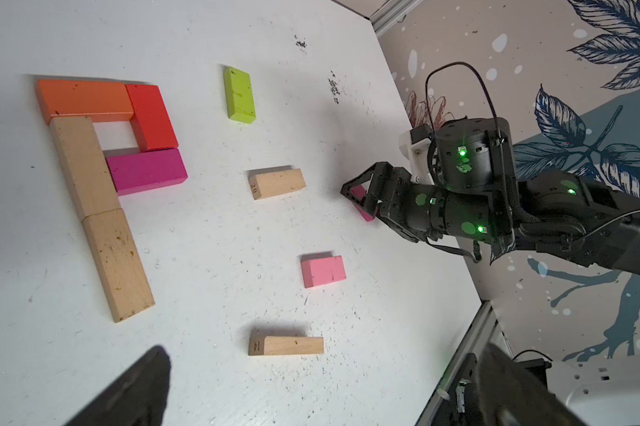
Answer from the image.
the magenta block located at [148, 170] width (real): 3.1cm
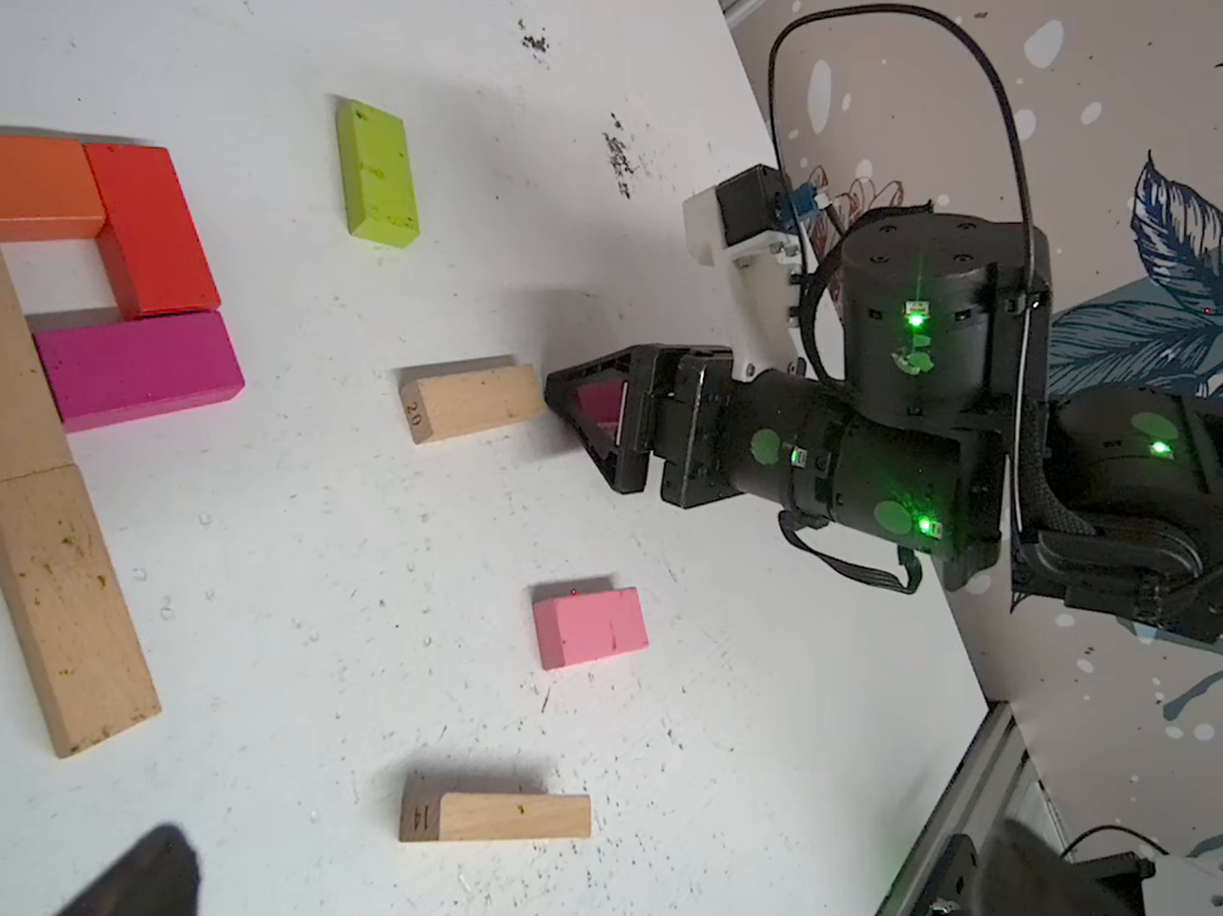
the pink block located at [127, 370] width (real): 3.1cm
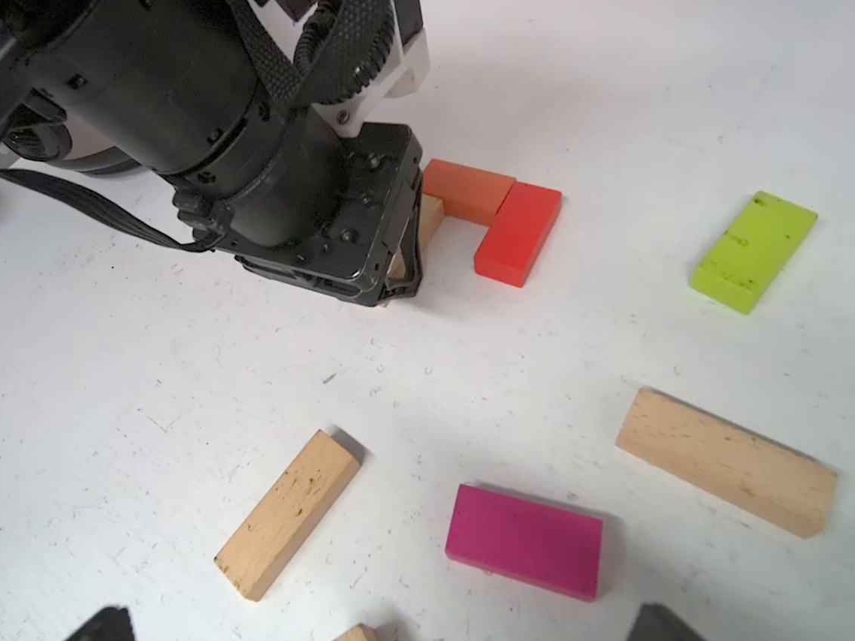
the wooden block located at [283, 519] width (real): 2.7cm
